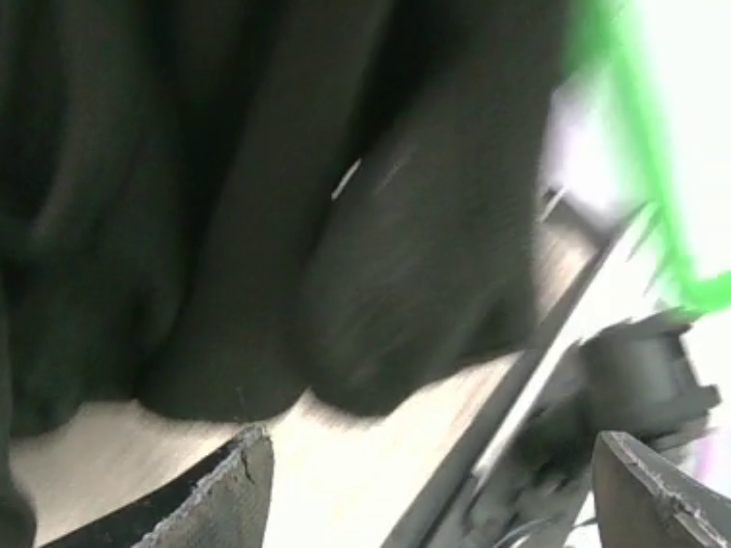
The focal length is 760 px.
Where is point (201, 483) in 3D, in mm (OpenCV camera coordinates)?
(-24, 31, 113)

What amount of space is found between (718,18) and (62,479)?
57.2cm

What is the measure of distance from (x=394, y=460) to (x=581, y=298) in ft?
0.82

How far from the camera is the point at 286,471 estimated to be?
451mm

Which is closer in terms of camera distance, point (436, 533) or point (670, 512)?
point (670, 512)

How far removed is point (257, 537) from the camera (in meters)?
0.13

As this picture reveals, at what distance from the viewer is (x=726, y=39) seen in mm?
602

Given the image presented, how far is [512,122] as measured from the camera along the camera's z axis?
0.457 ft

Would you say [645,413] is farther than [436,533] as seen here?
No

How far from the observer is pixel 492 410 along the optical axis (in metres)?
0.54

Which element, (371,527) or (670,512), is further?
(371,527)

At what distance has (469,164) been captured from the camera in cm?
14.7

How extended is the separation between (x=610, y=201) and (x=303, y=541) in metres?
0.48

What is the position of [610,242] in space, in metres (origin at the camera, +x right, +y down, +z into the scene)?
(0.235, -0.031, 0.712)

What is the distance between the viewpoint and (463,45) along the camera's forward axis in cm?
13.4

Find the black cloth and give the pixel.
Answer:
(188, 137)

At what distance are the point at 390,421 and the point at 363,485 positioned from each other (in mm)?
50

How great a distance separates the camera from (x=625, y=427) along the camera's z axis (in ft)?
1.37
